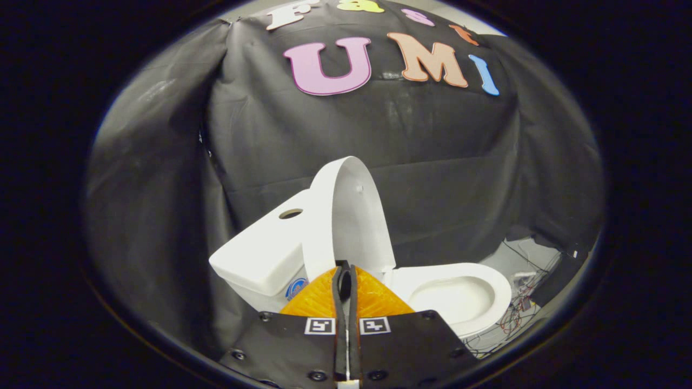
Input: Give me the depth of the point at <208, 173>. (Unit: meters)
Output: Approximately 0.440 meters.
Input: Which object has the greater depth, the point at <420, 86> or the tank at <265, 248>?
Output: Looks like the point at <420, 86>.
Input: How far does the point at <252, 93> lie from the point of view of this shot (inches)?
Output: Somewhere near 17.3 inches.
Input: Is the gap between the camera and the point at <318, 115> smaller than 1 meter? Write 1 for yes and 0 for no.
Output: 1
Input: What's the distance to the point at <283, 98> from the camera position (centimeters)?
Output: The depth is 47.1 centimeters.
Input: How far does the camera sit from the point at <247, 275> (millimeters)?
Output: About 151 millimeters from the camera.
